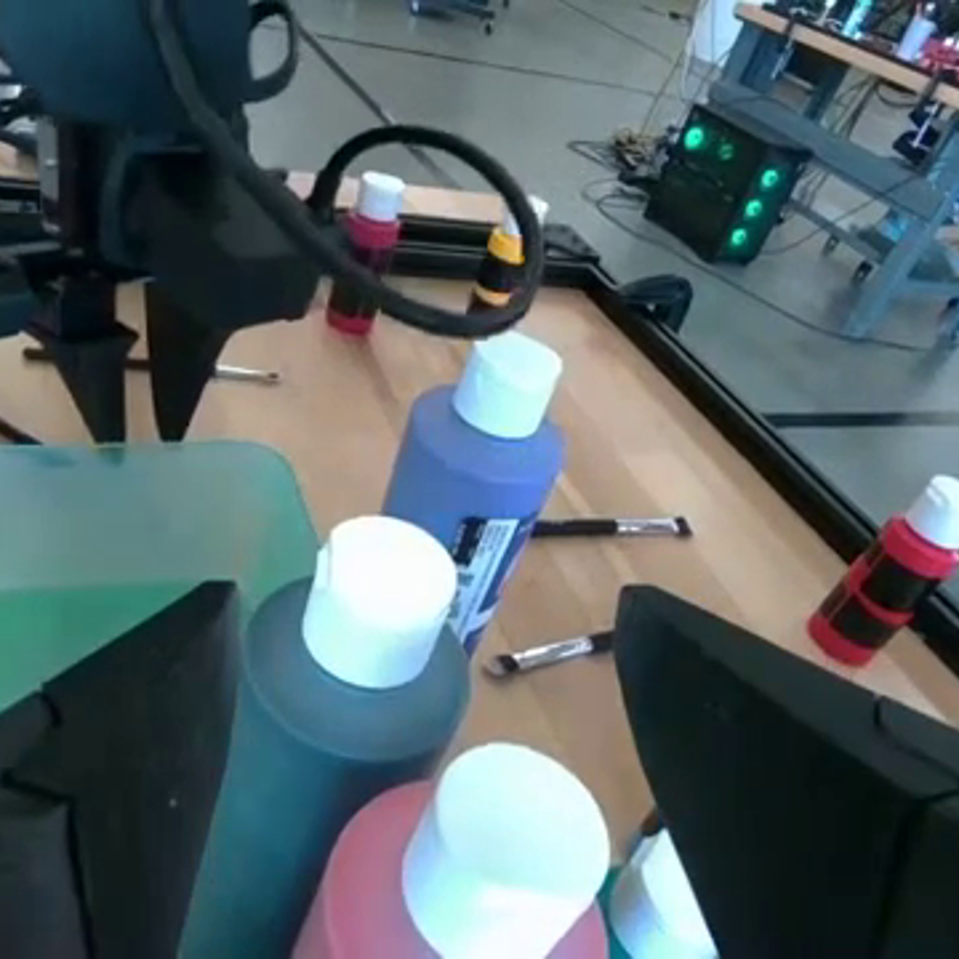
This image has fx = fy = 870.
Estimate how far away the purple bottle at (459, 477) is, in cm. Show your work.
Physical size ~ 4.8 cm
Endpoints: (399, 449), (537, 513)
Size in the image = sqrt((537 - 399)**2 + (513 - 449)**2) = 152 px
Depth = focal length * physical size / size in the image = 870 * 4.8 / 152 = 27.5 cm
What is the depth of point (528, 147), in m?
3.94
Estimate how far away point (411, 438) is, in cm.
27.6
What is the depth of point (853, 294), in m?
3.45
